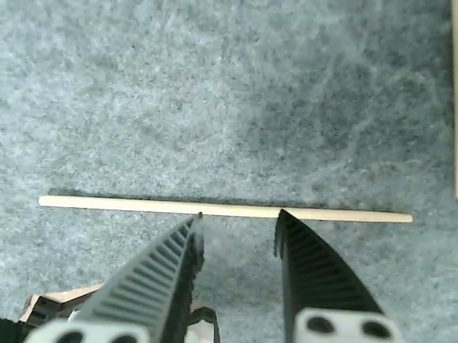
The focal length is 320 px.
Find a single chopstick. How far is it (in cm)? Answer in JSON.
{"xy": [215, 207], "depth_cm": 17.2}
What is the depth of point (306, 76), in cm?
13.9
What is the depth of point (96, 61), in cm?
13.7
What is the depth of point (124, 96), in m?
0.144
